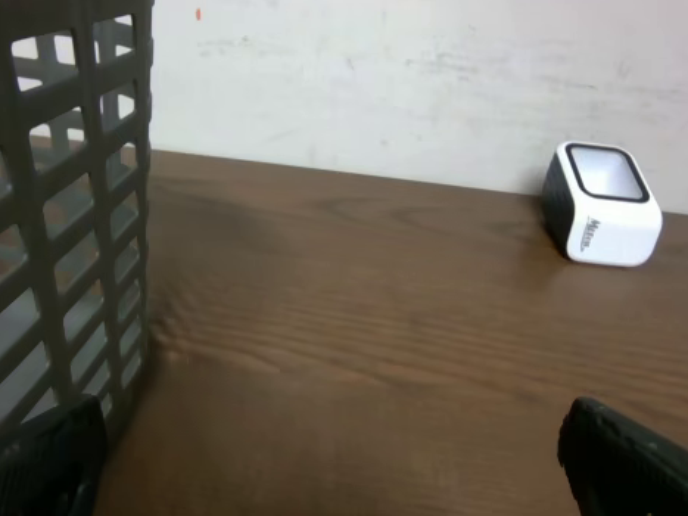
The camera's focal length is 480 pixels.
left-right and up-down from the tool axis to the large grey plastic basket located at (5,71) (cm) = left by 8.1; up by 6.1
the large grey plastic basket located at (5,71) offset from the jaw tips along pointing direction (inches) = 2.2
